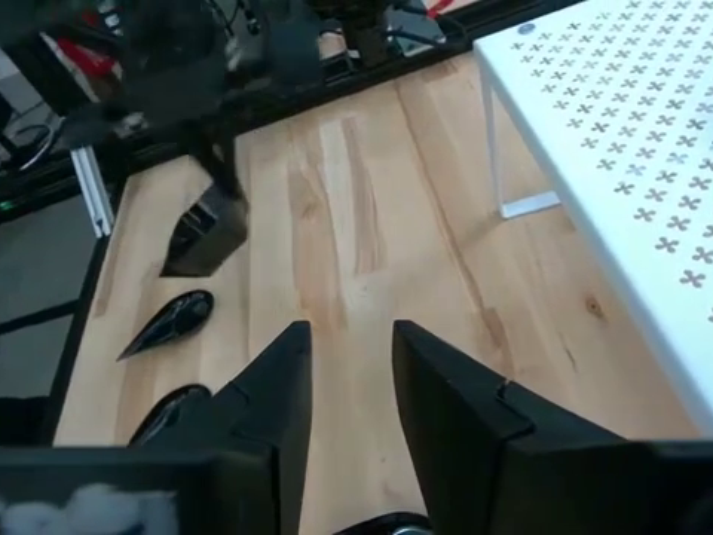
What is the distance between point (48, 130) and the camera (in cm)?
268.9

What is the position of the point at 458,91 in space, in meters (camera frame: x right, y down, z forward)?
(0.109, -0.191, 0.534)

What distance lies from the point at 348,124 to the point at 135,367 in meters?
0.346

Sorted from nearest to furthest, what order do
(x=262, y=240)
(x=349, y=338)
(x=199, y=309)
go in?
1. (x=349, y=338)
2. (x=199, y=309)
3. (x=262, y=240)

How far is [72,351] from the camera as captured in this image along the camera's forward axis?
1.508 feet

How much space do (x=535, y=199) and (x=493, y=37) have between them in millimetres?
153

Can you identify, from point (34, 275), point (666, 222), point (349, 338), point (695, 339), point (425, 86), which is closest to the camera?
point (695, 339)

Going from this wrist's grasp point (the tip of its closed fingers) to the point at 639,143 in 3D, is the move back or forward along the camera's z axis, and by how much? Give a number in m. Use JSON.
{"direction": "forward", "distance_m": 0.107}

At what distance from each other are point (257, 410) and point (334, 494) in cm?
27.7

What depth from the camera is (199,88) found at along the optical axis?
27.9 centimetres

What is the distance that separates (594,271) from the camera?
357 millimetres

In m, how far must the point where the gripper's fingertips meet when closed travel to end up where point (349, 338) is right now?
0.274

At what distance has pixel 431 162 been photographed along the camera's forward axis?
47.7 cm

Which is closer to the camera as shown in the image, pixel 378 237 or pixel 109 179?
pixel 378 237

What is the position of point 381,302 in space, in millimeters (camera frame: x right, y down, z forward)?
(19, 28, 393)

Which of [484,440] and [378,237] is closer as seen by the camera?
[484,440]

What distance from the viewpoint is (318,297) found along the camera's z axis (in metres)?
0.415

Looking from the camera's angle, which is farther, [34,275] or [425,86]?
[34,275]

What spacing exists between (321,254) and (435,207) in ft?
0.364

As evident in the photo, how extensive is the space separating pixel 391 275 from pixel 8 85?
148.50 inches

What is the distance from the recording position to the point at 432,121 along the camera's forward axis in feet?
1.689

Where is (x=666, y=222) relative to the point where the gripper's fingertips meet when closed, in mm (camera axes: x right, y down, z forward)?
(114, -35, 80)

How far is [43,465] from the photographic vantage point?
3.3cm

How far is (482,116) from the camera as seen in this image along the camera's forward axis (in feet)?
1.628

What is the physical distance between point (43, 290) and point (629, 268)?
7.269ft

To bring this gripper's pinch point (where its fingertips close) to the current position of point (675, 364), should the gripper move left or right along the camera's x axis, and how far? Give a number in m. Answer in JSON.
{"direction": "right", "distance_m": 0.099}

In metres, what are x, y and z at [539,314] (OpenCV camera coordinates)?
(0.127, 0.032, 0.349)
